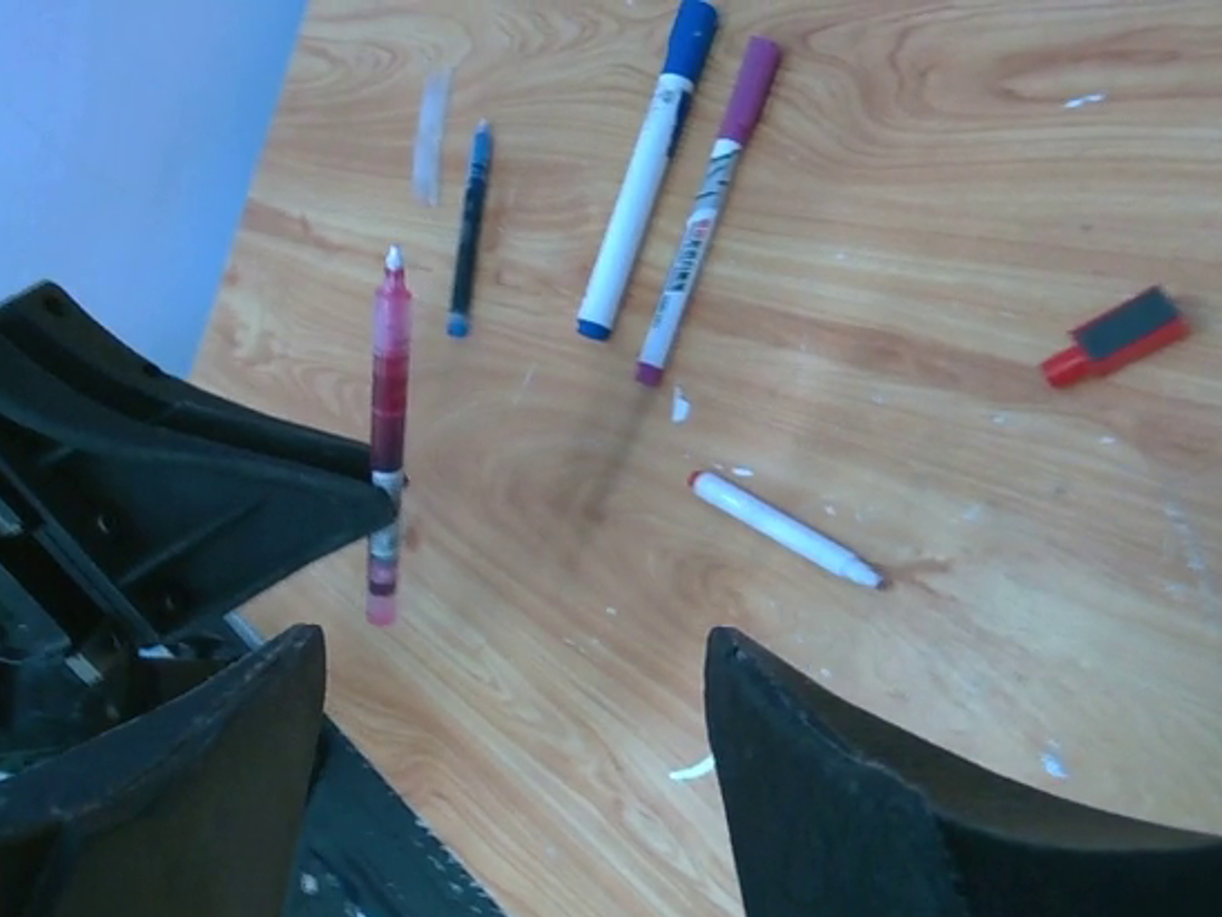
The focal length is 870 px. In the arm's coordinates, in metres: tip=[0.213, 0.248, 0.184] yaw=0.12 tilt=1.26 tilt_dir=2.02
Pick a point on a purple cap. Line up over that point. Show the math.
Purple cap: at (761, 56)
Spot straight below the gripper: (892, 695)
Offset right in the picture: about -0.018 m
Offset up in the picture: about 0.243 m
Picture right, in the arm's axes = (cos(yaw), sin(yaw)) = (cos(0.12), sin(0.12)) = (0.993, 0.120)
Picture up, in the arm's axes = (-sin(yaw), cos(yaw)) = (-0.120, 0.993)
Move = offset right * picture right + offset up * picture up = -0.018 * (0.993, 0.120) + 0.243 * (-0.120, 0.993) = (-0.047, 0.239) m
New position = tip + move = (0.213, 0.248) + (-0.047, 0.239) = (0.166, 0.487) m
Distance to move = sqrt((-0.047)^2 + 0.239^2) = 0.244 m
Lined up already (within 0.02 m)? 0.244 >= 0.02, so no
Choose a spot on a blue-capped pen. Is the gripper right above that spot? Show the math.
Blue-capped pen: at (460, 322)
Spot straight below the gripper: (892, 695)
Offset right in the picture: about -0.199 m
Offset up in the picture: about 0.198 m
Picture right, in the arm's axes = (cos(yaw), sin(yaw)) = (cos(0.12), sin(0.12)) = (0.993, 0.120)
Picture up, in the arm's axes = (-sin(yaw), cos(yaw)) = (-0.120, 0.993)
Move = offset right * picture right + offset up * picture up = -0.199 * (0.993, 0.120) + 0.198 * (-0.120, 0.993) = (-0.221, 0.173) m
New position = tip + move = (0.213, 0.248) + (-0.221, 0.173) = (-0.008, 0.421) m
Distance to move = sqrt((-0.221)^2 + 0.173^2) = 0.281 m
Lined up (within 0.02 m)? 0.281 >= 0.02, so no
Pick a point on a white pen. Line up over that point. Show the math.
White pen: at (732, 500)
Spot straight below the gripper: (892, 695)
Offset right in the picture: about -0.048 m
Offset up in the picture: about 0.071 m
Picture right, in the arm's axes = (cos(yaw), sin(yaw)) = (cos(0.12), sin(0.12)) = (0.993, 0.120)
Picture up, in the arm's axes = (-sin(yaw), cos(yaw)) = (-0.120, 0.993)
Move = offset right * picture right + offset up * picture up = -0.048 * (0.993, 0.120) + 0.071 * (-0.120, 0.993) = (-0.056, 0.065) m
New position = tip + move = (0.213, 0.248) + (-0.056, 0.065) = (0.157, 0.313) m
Distance to move = sqrt((-0.056)^2 + 0.065^2) = 0.086 m
Lined up already (within 0.02 m)? 0.086 >= 0.02, so no
